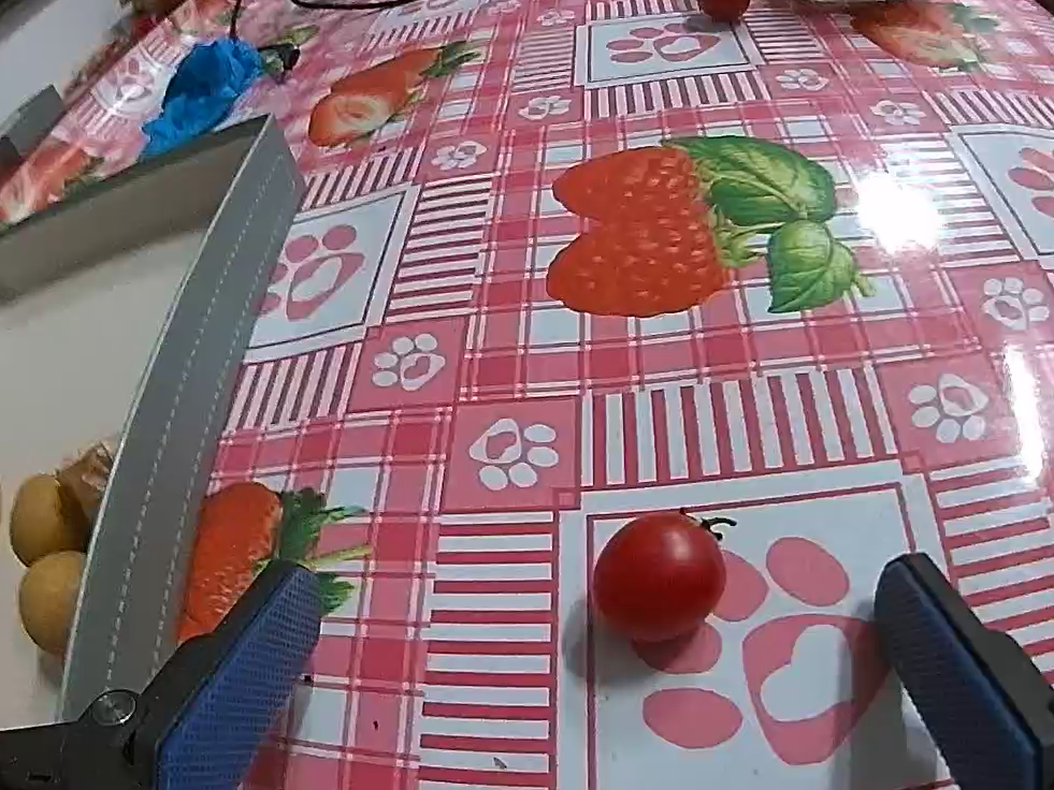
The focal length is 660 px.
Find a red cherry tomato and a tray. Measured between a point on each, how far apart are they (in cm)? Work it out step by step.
Red cherry tomato: at (661, 567), depth ≈ 10.3 cm
Tray: at (105, 316), depth ≈ 20.7 cm
Gap across the image ≈ 21.0 cm
Depth gap = 20.7 − 10.3 = 10.4 cm
Distance = √(gap across the image² + depth gap²) = √(21.0² + 10.4²) = 23.4 cm
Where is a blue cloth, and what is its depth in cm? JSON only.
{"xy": [213, 73], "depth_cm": 30.8}
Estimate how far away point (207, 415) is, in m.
0.155
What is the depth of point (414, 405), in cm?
15.6
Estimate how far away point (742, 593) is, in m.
0.116
